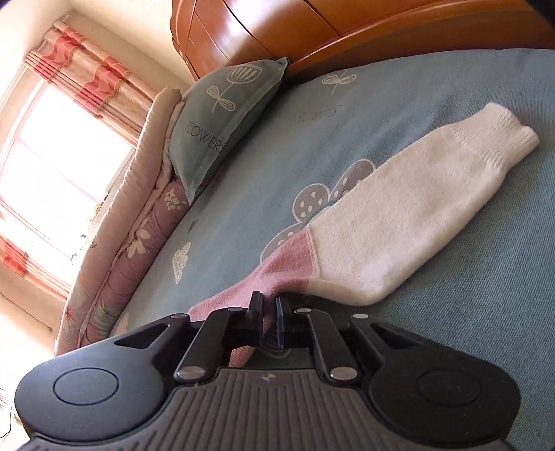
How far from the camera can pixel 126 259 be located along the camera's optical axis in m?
0.755

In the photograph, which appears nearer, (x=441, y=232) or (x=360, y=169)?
(x=441, y=232)

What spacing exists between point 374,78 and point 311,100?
6.52 inches

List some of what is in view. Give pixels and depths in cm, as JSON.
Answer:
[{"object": "folded floral quilt", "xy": [139, 226], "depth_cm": 75.6}]

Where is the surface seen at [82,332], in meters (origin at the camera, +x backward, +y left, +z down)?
(-0.780, 0.738, 0.372)

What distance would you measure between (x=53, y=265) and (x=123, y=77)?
1.899 metres

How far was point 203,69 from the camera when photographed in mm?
1042

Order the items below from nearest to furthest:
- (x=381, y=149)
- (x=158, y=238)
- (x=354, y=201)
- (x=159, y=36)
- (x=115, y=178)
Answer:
(x=354, y=201) → (x=381, y=149) → (x=158, y=238) → (x=159, y=36) → (x=115, y=178)

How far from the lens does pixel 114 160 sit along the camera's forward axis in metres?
2.040

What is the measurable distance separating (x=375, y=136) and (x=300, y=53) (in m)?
0.403

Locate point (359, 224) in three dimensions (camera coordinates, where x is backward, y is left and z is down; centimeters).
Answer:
(-16.9, -6.2, -0.9)

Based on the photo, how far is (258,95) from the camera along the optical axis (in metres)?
0.575

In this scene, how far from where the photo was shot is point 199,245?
18.84 inches

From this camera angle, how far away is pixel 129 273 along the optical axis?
0.754 m

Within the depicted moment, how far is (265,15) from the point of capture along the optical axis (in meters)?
0.426

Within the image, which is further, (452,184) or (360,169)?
(360,169)

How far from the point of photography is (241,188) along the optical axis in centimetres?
47.4

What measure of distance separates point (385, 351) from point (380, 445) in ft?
0.113
